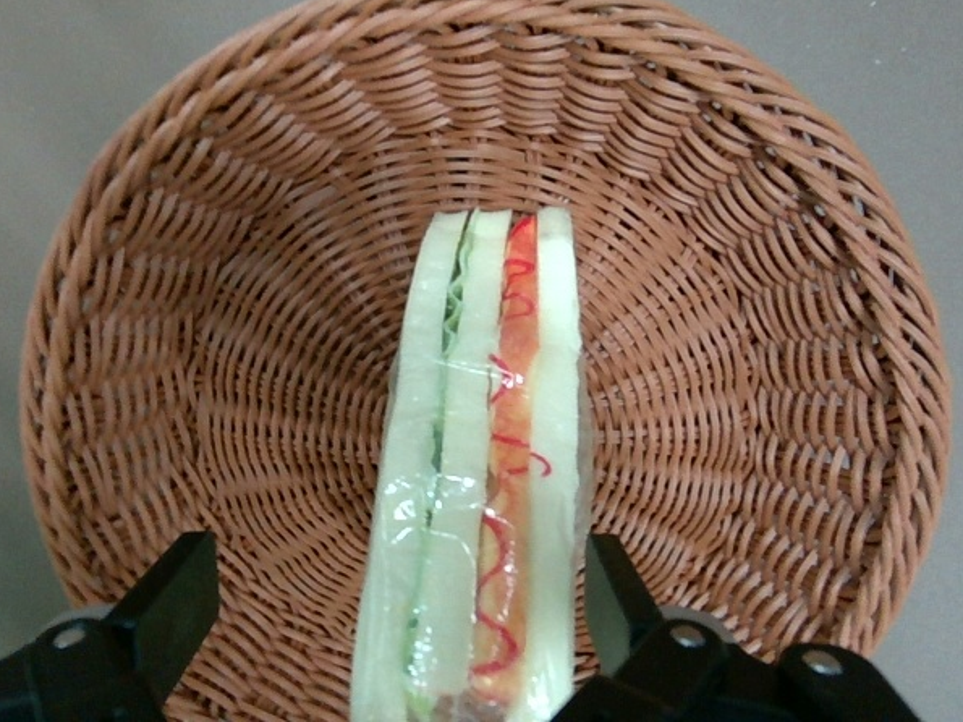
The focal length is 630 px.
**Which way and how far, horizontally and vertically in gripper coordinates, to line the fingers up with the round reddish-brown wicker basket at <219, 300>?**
76 millimetres to the left, 55 millimetres up

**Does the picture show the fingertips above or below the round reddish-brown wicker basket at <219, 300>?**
below

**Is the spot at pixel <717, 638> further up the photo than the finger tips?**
no

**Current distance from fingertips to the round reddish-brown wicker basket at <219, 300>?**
approx. 126 millimetres

